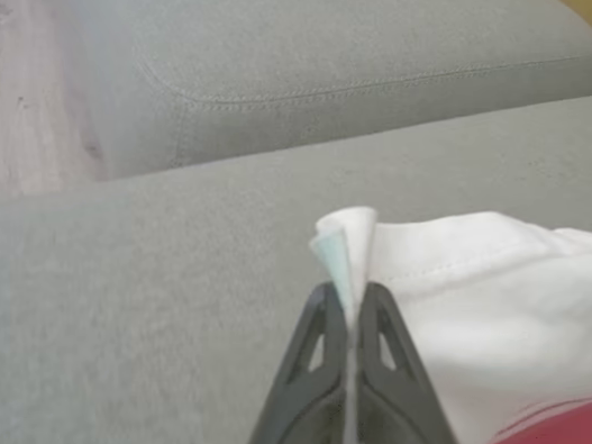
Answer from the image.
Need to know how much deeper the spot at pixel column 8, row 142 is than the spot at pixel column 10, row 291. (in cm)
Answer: about 70.3 cm
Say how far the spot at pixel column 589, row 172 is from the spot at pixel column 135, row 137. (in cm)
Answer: about 36.8 cm
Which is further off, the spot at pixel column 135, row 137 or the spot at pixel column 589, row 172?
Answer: the spot at pixel column 135, row 137
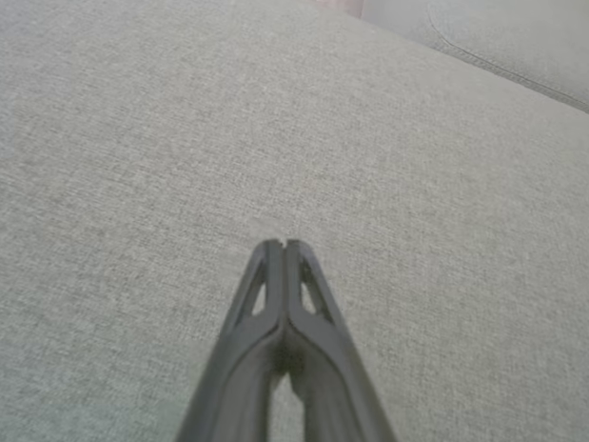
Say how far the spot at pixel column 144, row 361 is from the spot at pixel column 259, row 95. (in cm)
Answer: about 15.7 cm
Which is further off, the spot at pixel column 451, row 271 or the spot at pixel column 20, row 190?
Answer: the spot at pixel column 451, row 271
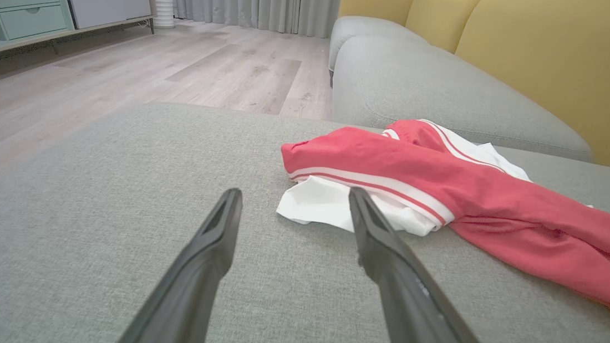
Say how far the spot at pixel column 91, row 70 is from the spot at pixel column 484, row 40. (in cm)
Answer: about 208.8 cm
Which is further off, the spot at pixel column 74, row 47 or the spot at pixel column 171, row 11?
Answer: the spot at pixel column 171, row 11
